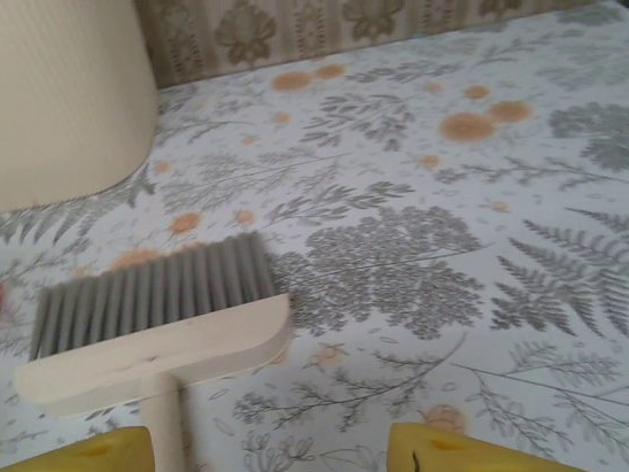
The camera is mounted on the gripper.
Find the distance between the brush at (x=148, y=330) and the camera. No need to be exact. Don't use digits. Two hundred fifty-three millimetres
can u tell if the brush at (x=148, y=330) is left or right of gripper Left
